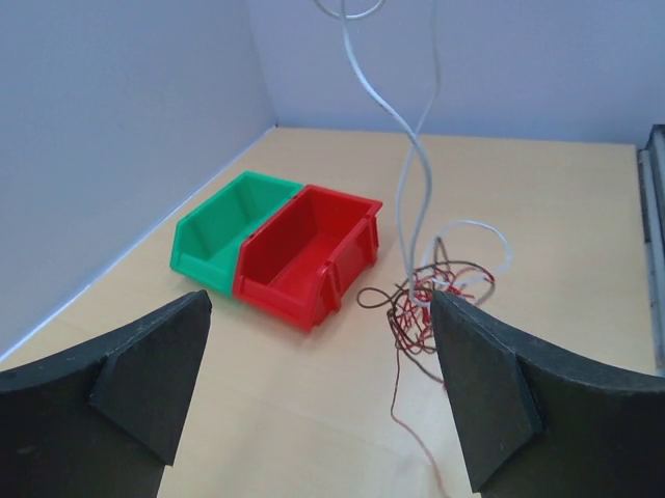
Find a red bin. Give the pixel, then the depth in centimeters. (307, 254), 56.8 cm
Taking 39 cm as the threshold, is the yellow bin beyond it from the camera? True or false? no yellow bin visible
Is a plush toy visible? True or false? false
